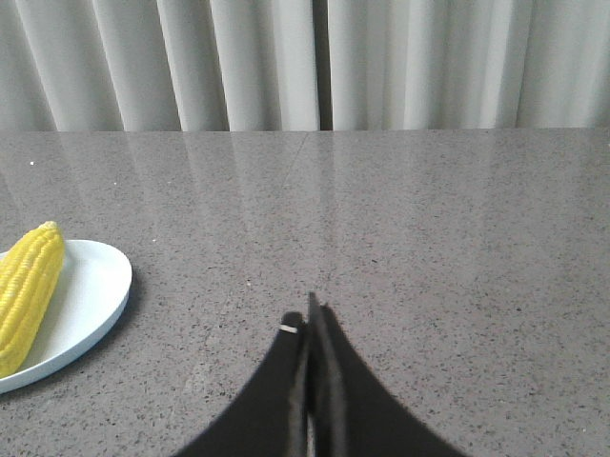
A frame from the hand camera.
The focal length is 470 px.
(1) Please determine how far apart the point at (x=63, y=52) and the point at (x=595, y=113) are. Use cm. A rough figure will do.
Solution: 84 cm
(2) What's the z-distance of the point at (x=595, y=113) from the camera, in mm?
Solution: 682 mm
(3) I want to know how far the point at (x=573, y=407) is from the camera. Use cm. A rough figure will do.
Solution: 29 cm
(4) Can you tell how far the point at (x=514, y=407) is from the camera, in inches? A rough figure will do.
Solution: 12 in
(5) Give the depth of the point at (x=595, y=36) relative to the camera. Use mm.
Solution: 635 mm
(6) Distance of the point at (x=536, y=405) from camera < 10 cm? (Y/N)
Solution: N
